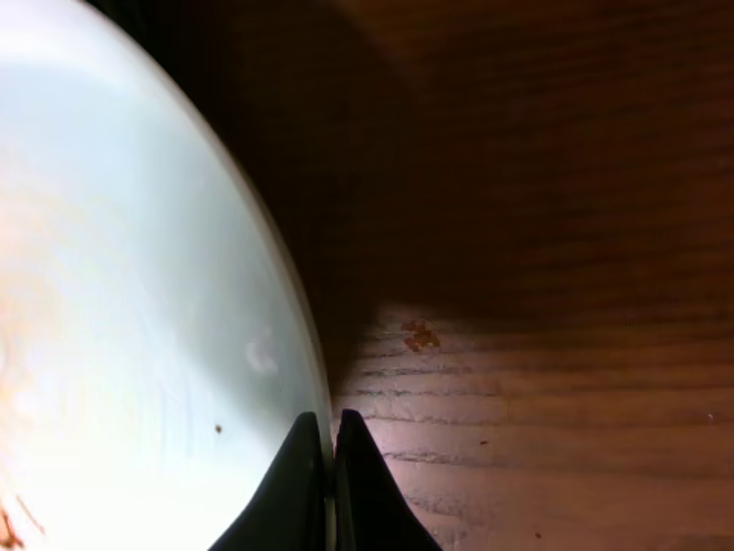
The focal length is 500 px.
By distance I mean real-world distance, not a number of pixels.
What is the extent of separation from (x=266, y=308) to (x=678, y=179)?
9.3 centimetres

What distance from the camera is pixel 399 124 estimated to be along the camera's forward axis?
11.7 centimetres

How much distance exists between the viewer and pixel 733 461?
0.415 feet

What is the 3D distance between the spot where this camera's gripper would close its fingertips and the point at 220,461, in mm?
28

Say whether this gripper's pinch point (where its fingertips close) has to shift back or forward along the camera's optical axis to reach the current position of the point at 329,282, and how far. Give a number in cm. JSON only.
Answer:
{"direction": "forward", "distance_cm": 3.2}

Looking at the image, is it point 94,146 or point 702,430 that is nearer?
point 94,146

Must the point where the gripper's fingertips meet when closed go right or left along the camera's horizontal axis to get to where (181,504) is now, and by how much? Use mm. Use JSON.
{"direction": "left", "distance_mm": 35}

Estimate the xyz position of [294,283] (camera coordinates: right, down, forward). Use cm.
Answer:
(-1.9, 0.2, 12.6)

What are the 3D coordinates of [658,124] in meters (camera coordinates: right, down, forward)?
(0.062, -0.032, 0.112)

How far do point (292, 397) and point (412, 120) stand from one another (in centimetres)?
6.8

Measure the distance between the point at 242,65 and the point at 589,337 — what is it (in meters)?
0.106

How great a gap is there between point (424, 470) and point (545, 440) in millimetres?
32

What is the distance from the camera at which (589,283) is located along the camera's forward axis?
12.0cm

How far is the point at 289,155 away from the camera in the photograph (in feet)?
0.394

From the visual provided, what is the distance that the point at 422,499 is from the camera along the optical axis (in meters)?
0.137

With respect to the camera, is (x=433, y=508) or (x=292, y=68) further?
(x=433, y=508)

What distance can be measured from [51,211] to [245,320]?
0.171 ft

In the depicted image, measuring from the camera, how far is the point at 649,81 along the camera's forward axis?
0.110 metres

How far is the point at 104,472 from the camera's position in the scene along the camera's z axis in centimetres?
11.5

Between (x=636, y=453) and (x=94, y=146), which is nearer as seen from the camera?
(x=94, y=146)

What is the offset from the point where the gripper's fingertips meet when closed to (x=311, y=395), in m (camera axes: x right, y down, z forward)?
(-0.003, -0.010, 0.005)

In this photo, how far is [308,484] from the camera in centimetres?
6.8

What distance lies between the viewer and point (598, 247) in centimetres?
11.8

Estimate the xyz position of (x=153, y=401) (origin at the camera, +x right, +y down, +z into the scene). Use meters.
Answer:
(-0.048, 0.029, 0.109)

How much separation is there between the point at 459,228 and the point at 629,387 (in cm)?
5.6
